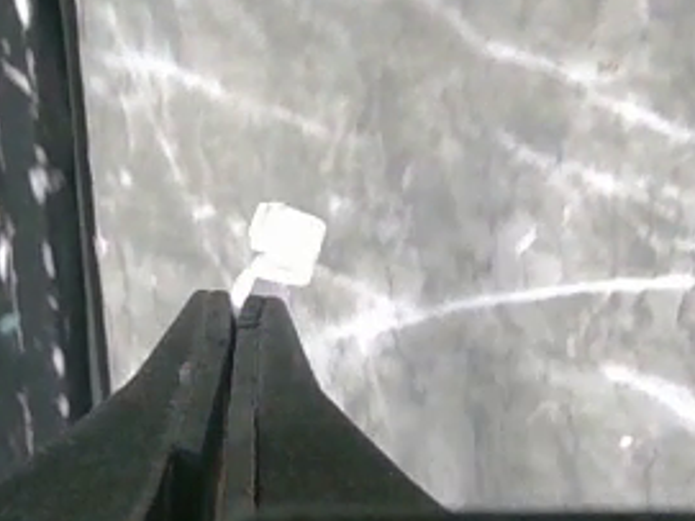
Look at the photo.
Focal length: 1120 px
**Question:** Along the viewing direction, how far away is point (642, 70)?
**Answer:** Maybe 0.213 metres.

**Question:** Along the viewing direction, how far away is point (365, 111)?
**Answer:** Maybe 0.221 metres.

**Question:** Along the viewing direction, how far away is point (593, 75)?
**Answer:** Maybe 0.215 metres.

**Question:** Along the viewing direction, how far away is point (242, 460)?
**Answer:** Maybe 0.090 metres.

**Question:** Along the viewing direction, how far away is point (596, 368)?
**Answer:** Maybe 0.228 metres.

